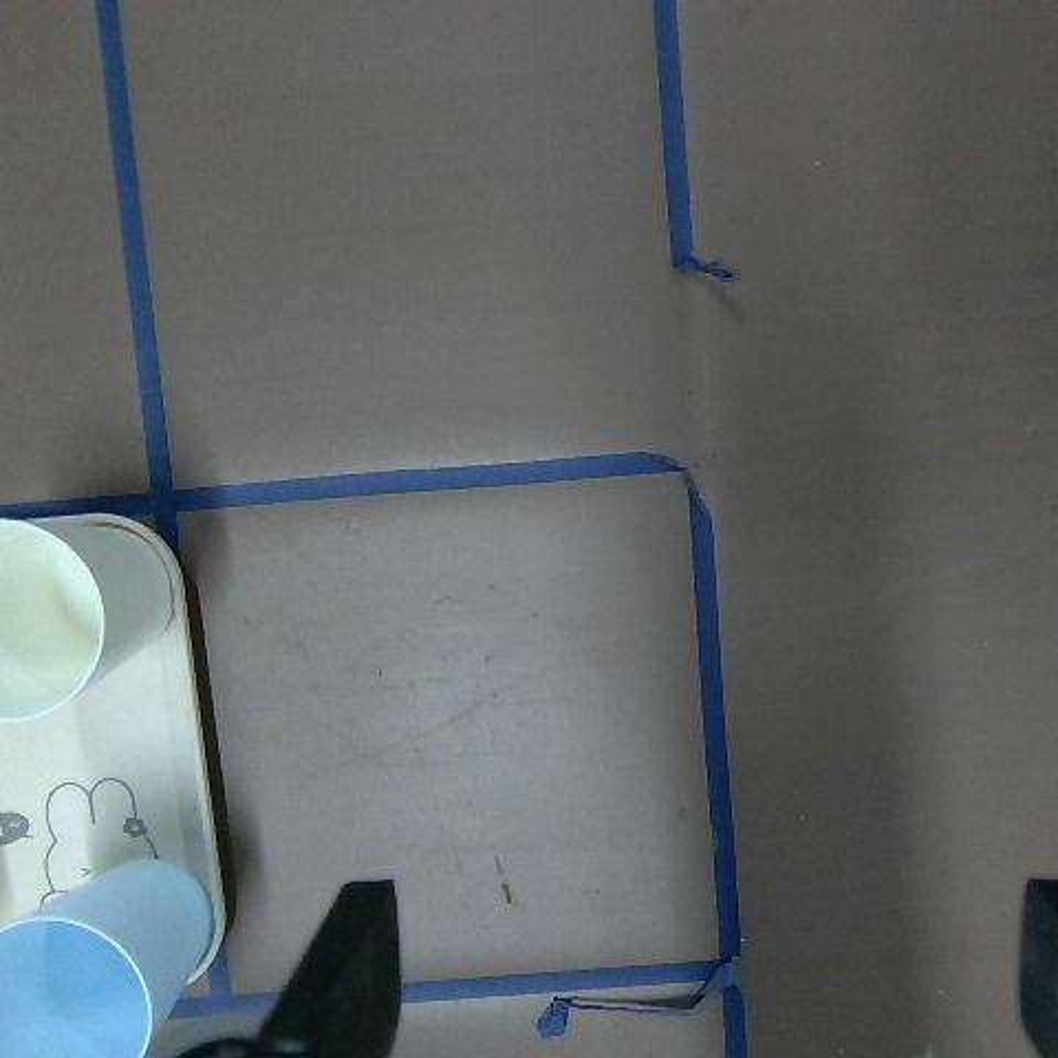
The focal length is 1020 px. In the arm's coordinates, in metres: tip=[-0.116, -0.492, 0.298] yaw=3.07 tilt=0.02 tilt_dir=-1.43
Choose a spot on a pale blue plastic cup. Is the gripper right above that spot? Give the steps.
Pale blue plastic cup: at (78, 979)
Spot straight below the gripper: (671, 604)
Offset right in the image: about -0.264 m
Offset up in the image: about -0.161 m
Image right, in the arm's axes = (cos(yaw), sin(yaw)) = (cos(3.07), sin(3.07)) = (-0.997, 0.072)
Image up, in the arm's axes = (-sin(yaw), cos(yaw)) = (-0.072, -0.997)
Move = offset right * image right + offset up * image up = -0.264 * (-0.997, 0.072) + (-0.161) * (-0.072, -0.997) = (0.275, 0.142) m
Target = tip + move = (-0.116, -0.492) + (0.275, 0.142) = (0.159, -0.350) m
Length of the move = sqrt(0.275^2 + 0.142^2) = 0.309 m
Lined up (within 0.02 m)? 0.309 >= 0.02, so no
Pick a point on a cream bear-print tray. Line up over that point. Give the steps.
Cream bear-print tray: at (69, 794)
Spot straight below the gripper: (671, 604)
Offset right in the image: about -0.280 m
Offset up in the image: about -0.087 m
Image right, in the arm's axes = (cos(yaw), sin(yaw)) = (cos(3.07), sin(3.07)) = (-0.997, 0.072)
Image up, in the arm's axes = (-sin(yaw), cos(yaw)) = (-0.072, -0.997)
Move = offset right * image right + offset up * image up = -0.280 * (-0.997, 0.072) + (-0.087) * (-0.072, -0.997) = (0.285, 0.067) m
Target = tip + move = (-0.116, -0.492) + (0.285, 0.067) = (0.169, -0.425) m
Length of the move = sqrt(0.285^2 + 0.067^2) = 0.293 m
Lined up before the move (within 0.02 m)? 0.293 >= 0.02, so no
